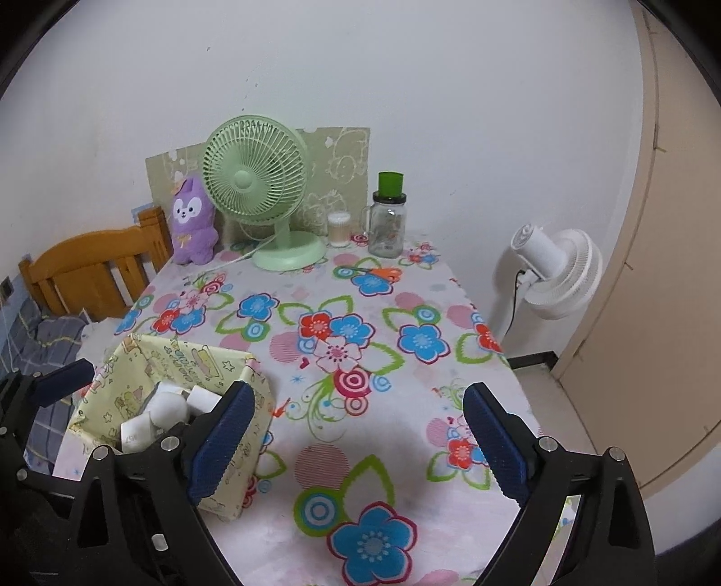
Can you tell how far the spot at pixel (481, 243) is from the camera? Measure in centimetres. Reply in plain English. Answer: Measured from the camera, the spot at pixel (481, 243) is 77.2 centimetres away.
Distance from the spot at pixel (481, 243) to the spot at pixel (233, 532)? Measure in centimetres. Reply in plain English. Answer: The distance of the spot at pixel (233, 532) from the spot at pixel (481, 243) is about 87.7 centimetres.
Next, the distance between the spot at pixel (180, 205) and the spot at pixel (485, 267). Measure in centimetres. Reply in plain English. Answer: From the spot at pixel (180, 205) to the spot at pixel (485, 267) it is 89.5 centimetres.
